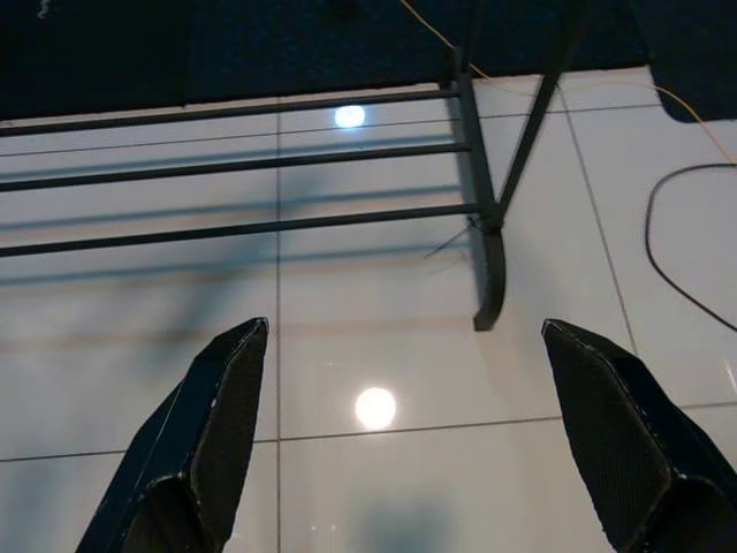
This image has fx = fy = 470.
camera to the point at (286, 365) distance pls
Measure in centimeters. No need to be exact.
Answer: 75
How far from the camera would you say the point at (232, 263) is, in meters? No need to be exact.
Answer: 0.82
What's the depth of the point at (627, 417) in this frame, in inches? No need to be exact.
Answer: 3
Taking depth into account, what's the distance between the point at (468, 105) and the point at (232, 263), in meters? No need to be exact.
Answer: 0.49
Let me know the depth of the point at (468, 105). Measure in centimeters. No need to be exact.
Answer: 77
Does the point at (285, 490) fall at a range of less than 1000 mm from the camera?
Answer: Yes
